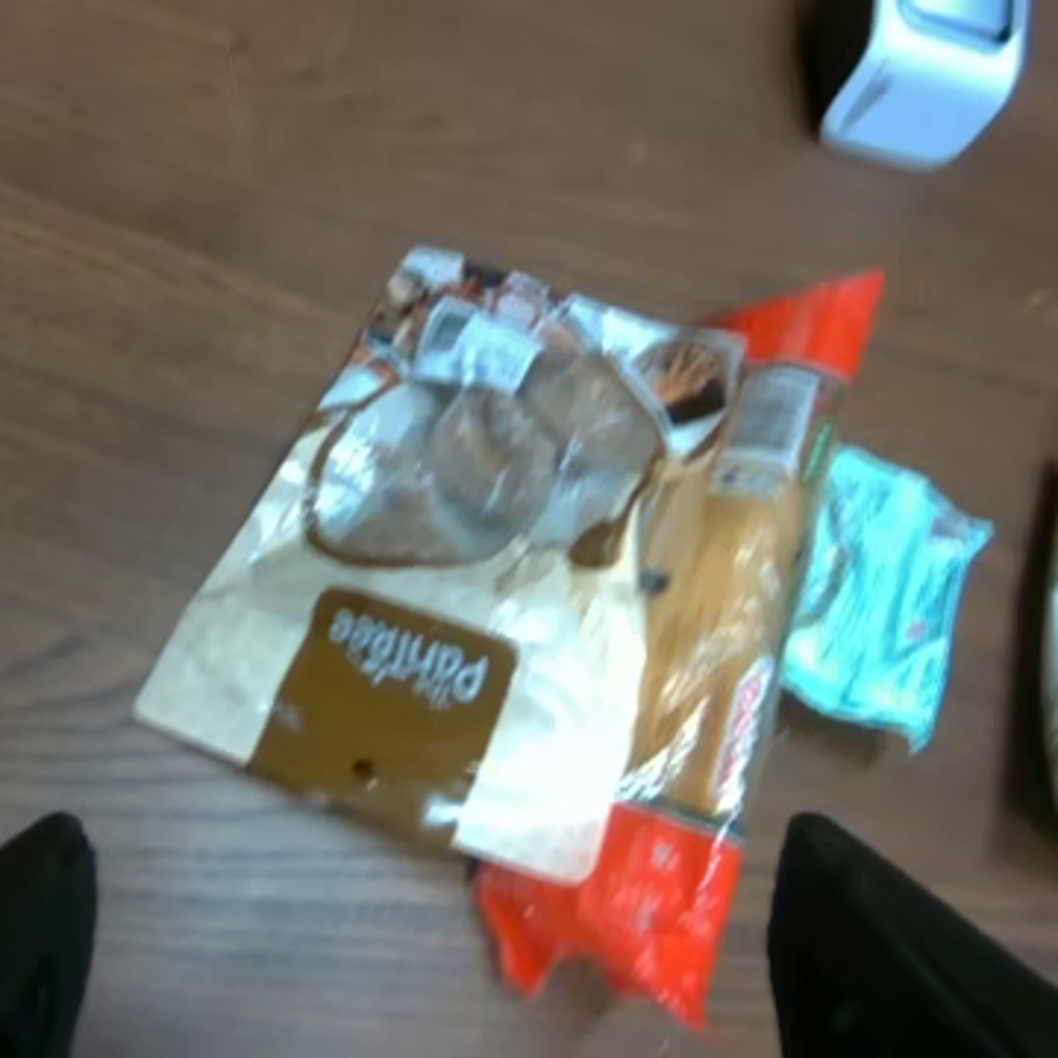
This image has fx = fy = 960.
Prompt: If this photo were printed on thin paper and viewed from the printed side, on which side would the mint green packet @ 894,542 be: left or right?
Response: right

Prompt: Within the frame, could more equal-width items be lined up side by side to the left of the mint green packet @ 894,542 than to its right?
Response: yes

